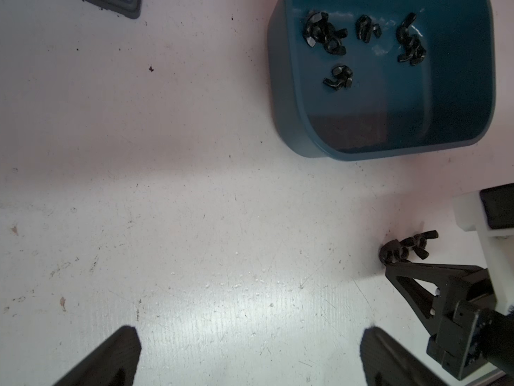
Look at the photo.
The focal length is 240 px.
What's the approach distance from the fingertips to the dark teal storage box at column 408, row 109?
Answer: About 0.255 metres
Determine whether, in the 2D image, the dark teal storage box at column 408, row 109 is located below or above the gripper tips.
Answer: Above
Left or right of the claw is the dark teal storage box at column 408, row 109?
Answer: Right
